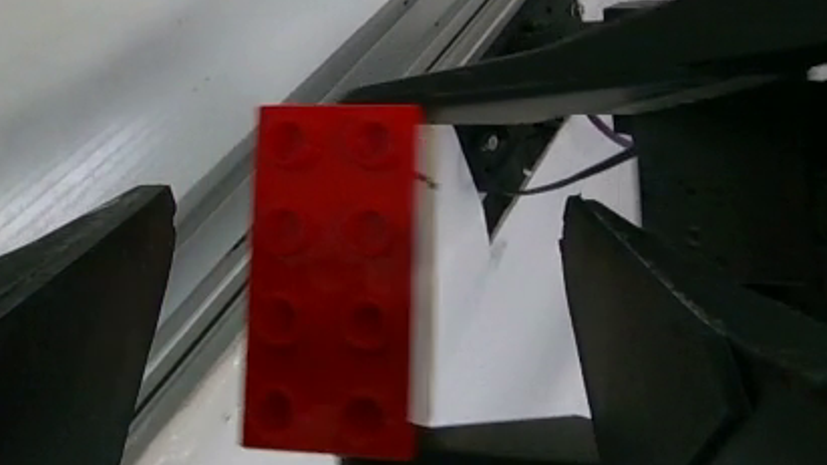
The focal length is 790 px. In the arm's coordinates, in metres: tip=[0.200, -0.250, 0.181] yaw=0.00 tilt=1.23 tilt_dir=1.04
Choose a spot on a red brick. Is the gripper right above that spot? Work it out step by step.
Red brick: pixel (337, 280)
Spot straight below the gripper: (362, 210)
Error right in the picture ≈ -0.006 m
Error up in the picture ≈ -0.013 m
Picture right, in the arm's axes = (cos(yaw), sin(yaw)) = (cos(0.00), sin(0.00)) = (1.000, 0.000)
Picture up, in the arm's axes = (-sin(yaw), cos(yaw)) = (0.000, 1.000)
Move = error right * picture right + error up * picture up = -0.006 * (1.000, 0.000) + (-0.013) * (0.000, 1.000) = (-0.006, -0.013) m
New position = tip + move = (0.200, -0.250) + (-0.006, -0.013) = (0.194, -0.263) m
Distance to move = sqrt((-0.006)^2 + (-0.013)^2) = 0.014 m
Lined up (within 0.02 m)? 0.014 < 0.02, so yes
